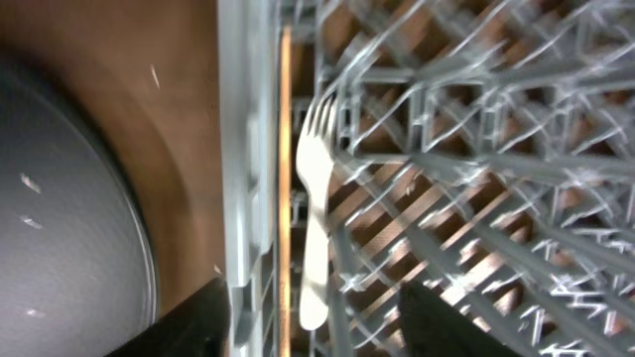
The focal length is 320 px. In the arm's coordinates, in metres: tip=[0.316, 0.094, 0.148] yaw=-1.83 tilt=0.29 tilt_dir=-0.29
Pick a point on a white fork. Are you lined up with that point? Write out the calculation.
White fork: pixel (313, 198)
Going straight down, the gripper lands at: (313, 206)
Offset right in the image ≈ 0.000 m
Offset up in the image ≈ 0.005 m
Image right, in the arm's axes = (cos(yaw), sin(yaw)) = (cos(-1.83), sin(-1.83)) = (-0.256, -0.967)
Image up, in the arm's axes = (-sin(yaw), cos(yaw)) = (0.967, -0.256)
Move = offset right · image right + offset up · image up = 0.000 · (-0.256, -0.967) + 0.005 · (0.967, -0.256) = (0.005, -0.001) m
Target = tip + move = (0.316, 0.094) + (0.005, -0.001) = (0.321, 0.093) m
Length of the move = √(0.005² + (-0.001)²) = 0.005 m
Lined up (within 0.02 m)? 0.005 < 0.02, so yes
